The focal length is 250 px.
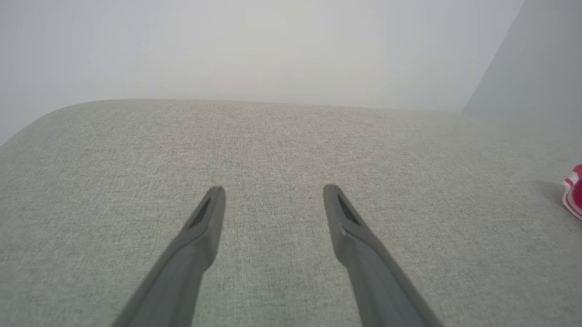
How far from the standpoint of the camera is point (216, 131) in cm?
29.0

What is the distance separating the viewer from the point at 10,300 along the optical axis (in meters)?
0.13

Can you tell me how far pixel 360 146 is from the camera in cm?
28.7

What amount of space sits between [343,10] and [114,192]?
0.51 meters

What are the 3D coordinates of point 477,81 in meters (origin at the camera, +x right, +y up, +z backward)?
(0.482, 0.213, -0.639)

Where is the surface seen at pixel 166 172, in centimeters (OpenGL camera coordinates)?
(-11.7, -0.8, -22.6)

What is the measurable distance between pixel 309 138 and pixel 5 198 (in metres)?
0.29

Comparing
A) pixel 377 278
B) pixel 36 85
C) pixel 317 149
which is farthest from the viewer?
pixel 36 85

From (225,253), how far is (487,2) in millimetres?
710

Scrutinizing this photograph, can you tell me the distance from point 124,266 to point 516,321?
0.839 feet

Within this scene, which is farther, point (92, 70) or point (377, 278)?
point (92, 70)

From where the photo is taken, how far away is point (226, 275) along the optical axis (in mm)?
159

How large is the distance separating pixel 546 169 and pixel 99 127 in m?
0.55

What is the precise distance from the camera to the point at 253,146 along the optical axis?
268mm

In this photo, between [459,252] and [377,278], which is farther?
[459,252]

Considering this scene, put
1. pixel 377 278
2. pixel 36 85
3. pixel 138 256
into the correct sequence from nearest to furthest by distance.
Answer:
pixel 377 278 < pixel 138 256 < pixel 36 85

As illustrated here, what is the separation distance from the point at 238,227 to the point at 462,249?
172mm

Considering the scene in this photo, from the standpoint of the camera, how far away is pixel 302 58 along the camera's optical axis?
1.752 feet

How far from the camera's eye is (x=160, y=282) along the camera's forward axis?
0.202 feet

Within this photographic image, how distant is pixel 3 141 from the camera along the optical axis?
1.771ft

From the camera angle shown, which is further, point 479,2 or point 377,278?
point 479,2

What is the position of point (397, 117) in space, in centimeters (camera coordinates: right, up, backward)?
(15.7, 6.9, -37.1)

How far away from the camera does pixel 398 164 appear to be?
0.874ft
